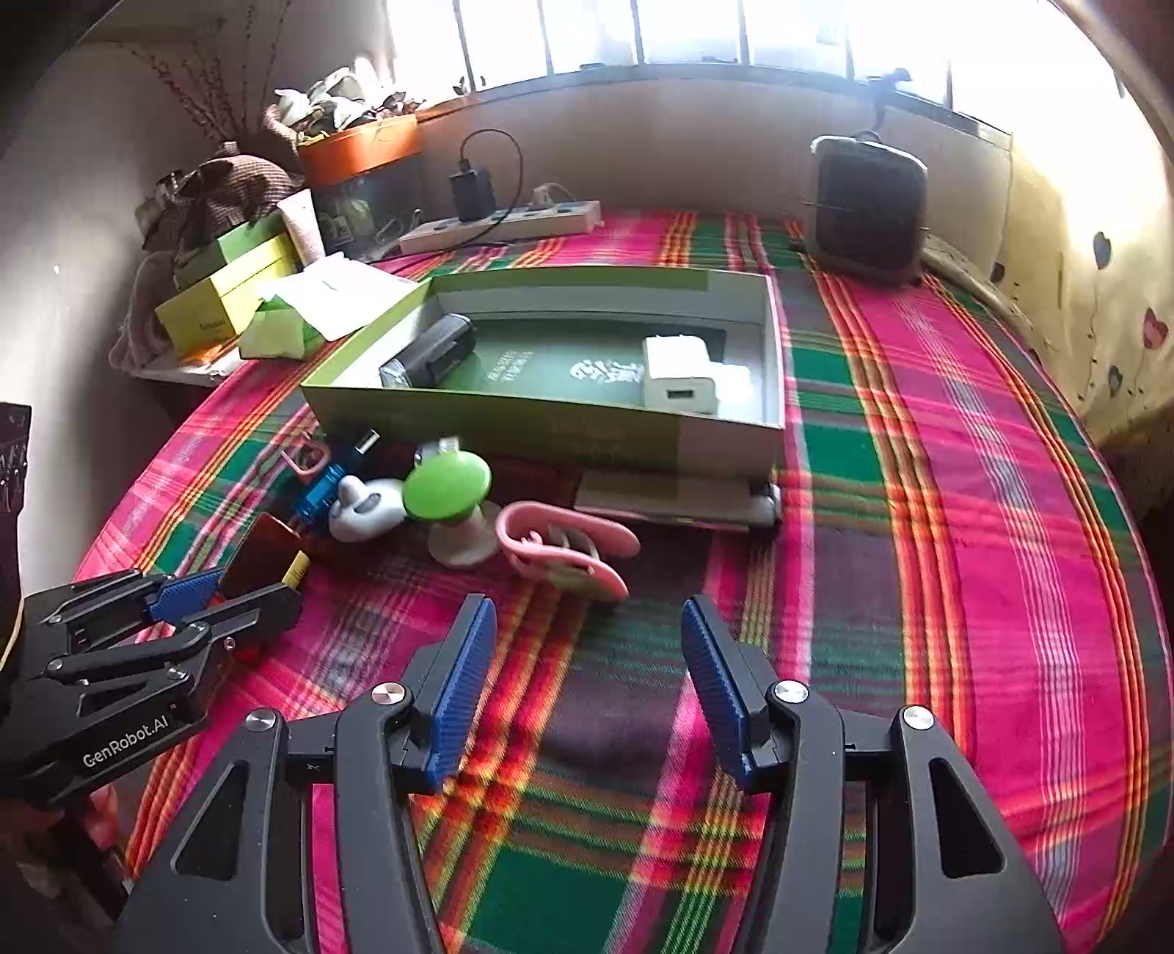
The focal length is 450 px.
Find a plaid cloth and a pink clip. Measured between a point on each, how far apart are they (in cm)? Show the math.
Plaid cloth: pixel (955, 561), depth: about 13.6 cm
Pink clip: pixel (552, 544), depth: about 15.4 cm
Difference in the image plane: about 16.3 cm
Depth difference = 15.4 - 13.6 = 1.8 cm
Total distance = sqrt(difference in the image plane^2 + depth difference^2) = sqrt(16.3^2 + 1.8^2) = 16.4 cm
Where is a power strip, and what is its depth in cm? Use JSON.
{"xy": [572, 216], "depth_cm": 44.0}
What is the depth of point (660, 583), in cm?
15.3
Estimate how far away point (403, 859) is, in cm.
4.0
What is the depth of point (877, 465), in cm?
17.6
